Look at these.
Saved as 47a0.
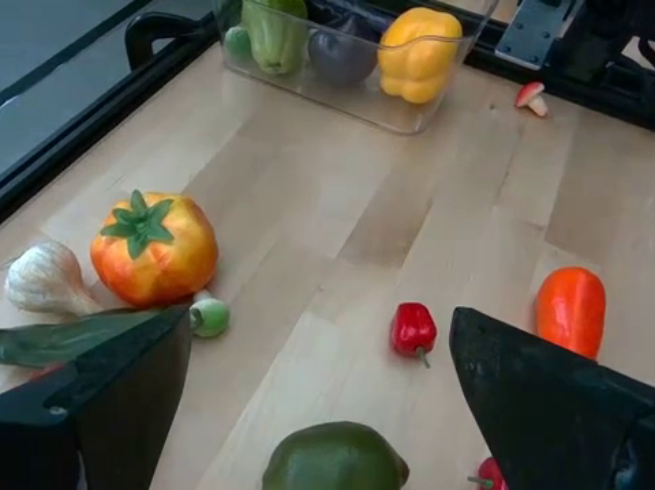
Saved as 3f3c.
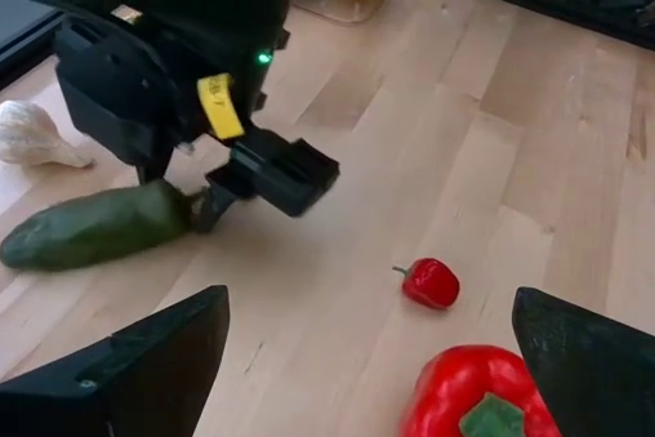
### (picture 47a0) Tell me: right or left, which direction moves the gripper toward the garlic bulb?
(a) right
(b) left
b

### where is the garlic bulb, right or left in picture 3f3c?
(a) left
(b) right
a

